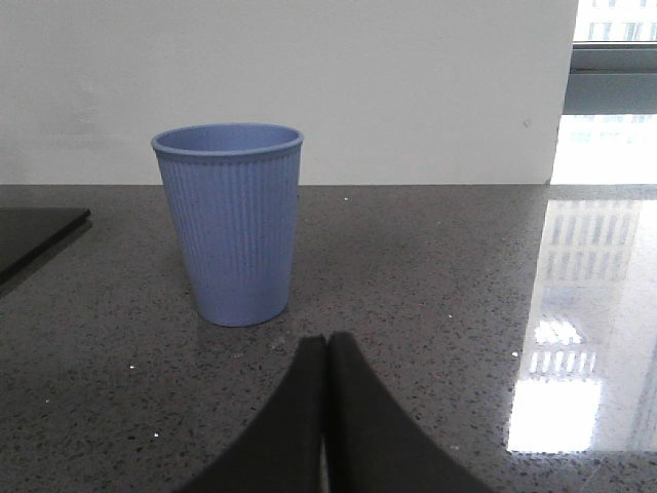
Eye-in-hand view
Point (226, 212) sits 10 in from the camera.
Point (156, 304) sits 13 in from the camera.
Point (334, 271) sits 14 in from the camera.
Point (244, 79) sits 21 in from the camera.
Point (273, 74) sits 21 in from the camera.
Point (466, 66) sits 20 in from the camera.
